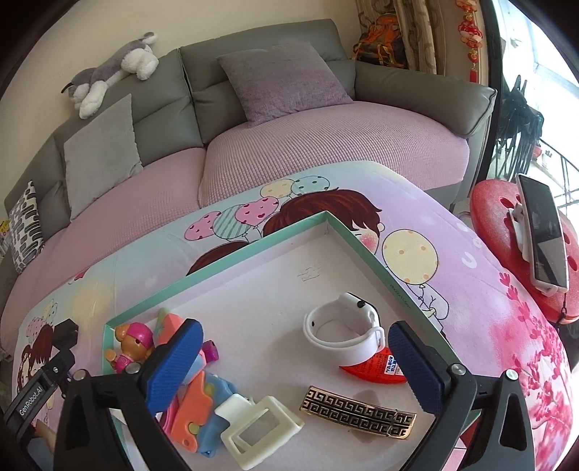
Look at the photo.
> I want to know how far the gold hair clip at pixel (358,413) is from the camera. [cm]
11.7 cm
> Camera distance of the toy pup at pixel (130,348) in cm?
15.4 cm
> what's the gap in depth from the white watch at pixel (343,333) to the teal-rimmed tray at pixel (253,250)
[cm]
4.7 cm
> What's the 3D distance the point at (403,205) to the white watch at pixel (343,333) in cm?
17.8 cm
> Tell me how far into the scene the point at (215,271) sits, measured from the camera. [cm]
21.4 cm
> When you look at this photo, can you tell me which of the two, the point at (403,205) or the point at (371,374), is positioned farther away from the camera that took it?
The point at (403,205)
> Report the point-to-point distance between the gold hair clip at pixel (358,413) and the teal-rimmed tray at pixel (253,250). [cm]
17.1 cm
